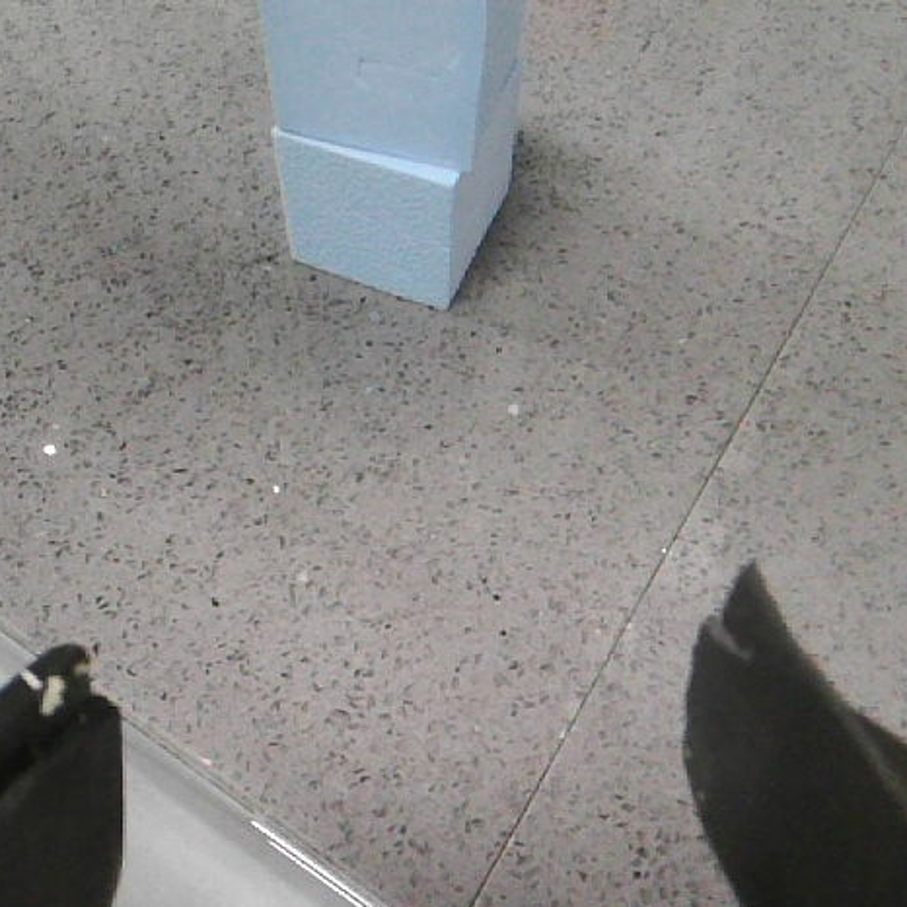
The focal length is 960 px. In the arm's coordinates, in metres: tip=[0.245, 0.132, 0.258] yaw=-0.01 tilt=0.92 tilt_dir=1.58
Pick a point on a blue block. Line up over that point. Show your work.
Blue block: at (396, 224)
Spot straight below the gripper: (414, 886)
Gap right in the picture ~ 0.001 m
Gap up in the picture ~ 0.183 m
Picture right, in the arm's axes = (cos(yaw), sin(yaw)) = (cos(-0.01), sin(-0.01)) = (1.000, -0.010)
Picture up, in the arm's axes = (-sin(yaw), cos(yaw)) = (0.010, 1.000)
Move = gap right * picture right + gap up * picture up = 0.001 * (1.000, -0.010) + 0.183 * (0.010, 1.000) = (0.003, 0.183) m
New position = tip + move = (0.245, 0.132) + (0.003, 0.183) = (0.248, 0.315) m
Length of the move = sqrt(0.003**2 + 0.183**2) = 0.183 m
Lined up already (within 0.02 m)? 0.183 >= 0.02, so no
